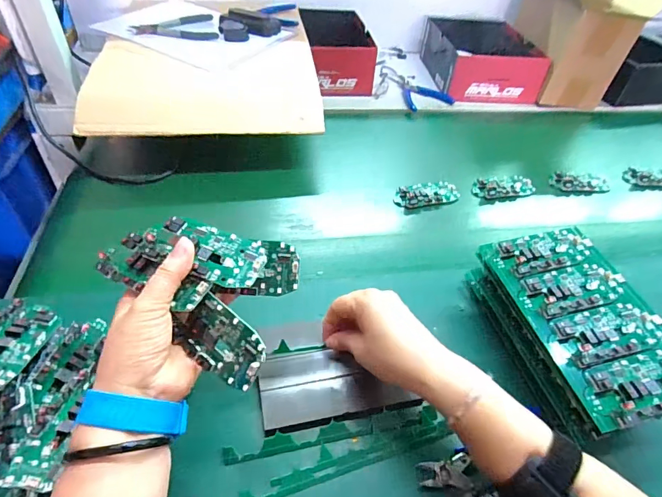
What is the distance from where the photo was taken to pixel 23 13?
59.3 centimetres

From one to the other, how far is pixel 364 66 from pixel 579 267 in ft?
1.77

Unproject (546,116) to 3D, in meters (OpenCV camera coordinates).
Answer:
(0.414, -0.254, 0.795)

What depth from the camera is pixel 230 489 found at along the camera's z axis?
329 mm

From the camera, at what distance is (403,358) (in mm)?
321

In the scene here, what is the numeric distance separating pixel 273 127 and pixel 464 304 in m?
0.35

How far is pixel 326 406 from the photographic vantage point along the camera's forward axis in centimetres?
37.4

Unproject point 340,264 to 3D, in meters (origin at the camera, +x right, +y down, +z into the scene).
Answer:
(0.012, 0.020, 0.518)

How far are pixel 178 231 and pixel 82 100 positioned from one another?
36.9cm

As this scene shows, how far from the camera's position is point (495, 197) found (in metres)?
0.62

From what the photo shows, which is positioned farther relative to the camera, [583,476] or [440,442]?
[440,442]

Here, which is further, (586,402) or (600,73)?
(600,73)

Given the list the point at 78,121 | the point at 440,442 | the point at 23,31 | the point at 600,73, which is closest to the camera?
the point at 440,442

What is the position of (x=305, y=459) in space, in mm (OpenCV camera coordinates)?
(-21, 178, 348)

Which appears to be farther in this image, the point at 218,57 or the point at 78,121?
the point at 218,57

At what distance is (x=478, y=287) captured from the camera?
1.506ft

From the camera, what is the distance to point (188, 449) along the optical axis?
1.122ft

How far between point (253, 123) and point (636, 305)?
20.08 inches

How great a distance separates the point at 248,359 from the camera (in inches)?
11.37

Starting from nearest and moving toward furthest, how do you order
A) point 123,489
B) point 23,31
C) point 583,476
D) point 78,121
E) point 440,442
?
point 123,489 → point 583,476 → point 440,442 → point 78,121 → point 23,31

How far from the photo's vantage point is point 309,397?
37.8 centimetres

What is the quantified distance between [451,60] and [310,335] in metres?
0.63

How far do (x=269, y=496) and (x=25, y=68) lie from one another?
0.72 meters
